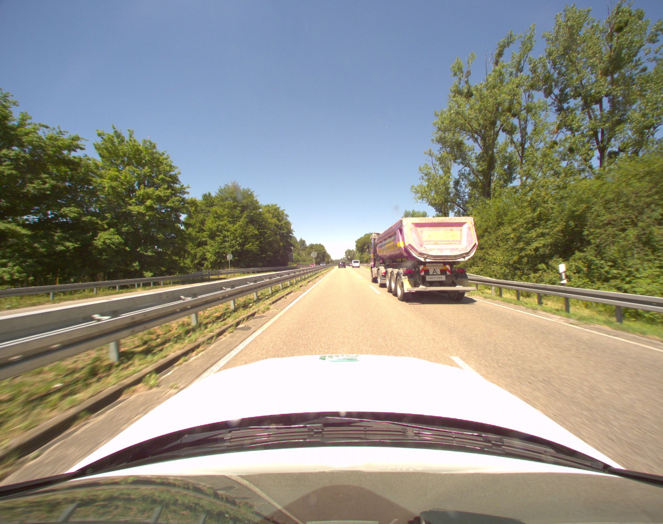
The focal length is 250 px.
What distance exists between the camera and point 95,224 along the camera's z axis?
1728cm

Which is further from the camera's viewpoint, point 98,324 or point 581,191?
point 581,191

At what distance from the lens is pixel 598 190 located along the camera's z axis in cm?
999

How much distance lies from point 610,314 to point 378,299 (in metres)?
6.95

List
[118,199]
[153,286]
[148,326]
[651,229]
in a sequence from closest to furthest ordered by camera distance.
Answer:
[148,326] < [651,229] < [118,199] < [153,286]

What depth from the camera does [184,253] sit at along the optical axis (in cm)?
2364

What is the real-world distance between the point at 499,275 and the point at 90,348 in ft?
55.8

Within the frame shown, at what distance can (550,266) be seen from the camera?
11.0m

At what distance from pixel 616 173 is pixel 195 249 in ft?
144

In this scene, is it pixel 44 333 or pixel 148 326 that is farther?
pixel 148 326

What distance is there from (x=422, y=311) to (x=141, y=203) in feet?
70.8

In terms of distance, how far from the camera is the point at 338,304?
8974mm

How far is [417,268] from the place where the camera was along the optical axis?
935 cm

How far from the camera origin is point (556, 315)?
6884mm

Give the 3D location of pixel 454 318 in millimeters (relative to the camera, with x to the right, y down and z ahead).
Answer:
(3155, 1526, 6640)

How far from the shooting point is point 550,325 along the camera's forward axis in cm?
585

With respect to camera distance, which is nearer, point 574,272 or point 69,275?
point 574,272

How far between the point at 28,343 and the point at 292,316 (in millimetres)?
4773

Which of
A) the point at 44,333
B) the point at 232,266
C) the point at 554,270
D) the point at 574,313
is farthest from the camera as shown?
the point at 232,266

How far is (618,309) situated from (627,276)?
2125mm

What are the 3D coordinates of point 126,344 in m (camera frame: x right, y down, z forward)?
(-3.81, 1.49, 4.51)

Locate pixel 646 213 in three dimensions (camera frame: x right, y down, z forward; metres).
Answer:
(11.05, -1.67, 8.84)

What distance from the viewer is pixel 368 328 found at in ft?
18.9
